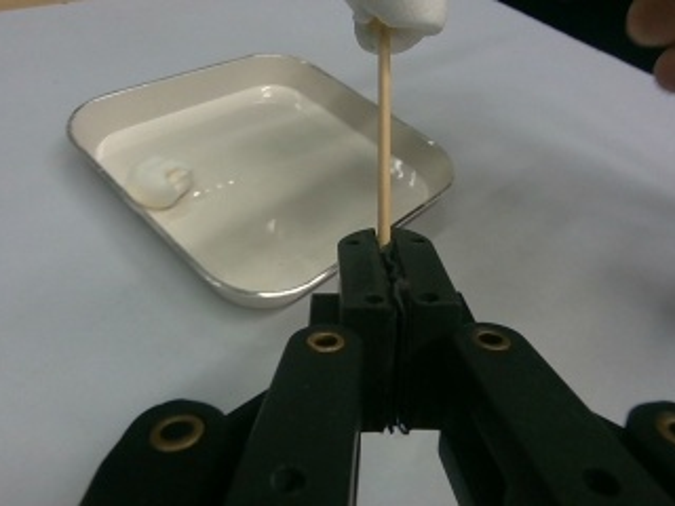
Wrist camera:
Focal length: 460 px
Operator: Which is the more distant of the point at (517, 317) and the point at (560, 216)?
Robot: The point at (560, 216)
Operator: Along the viewing direction, how far away is the point at (500, 213)?
Robot: 25.3 centimetres
Operator: Which of these is closer to the viewer: the point at (425, 488) or the point at (188, 209)?
Robot: The point at (425, 488)
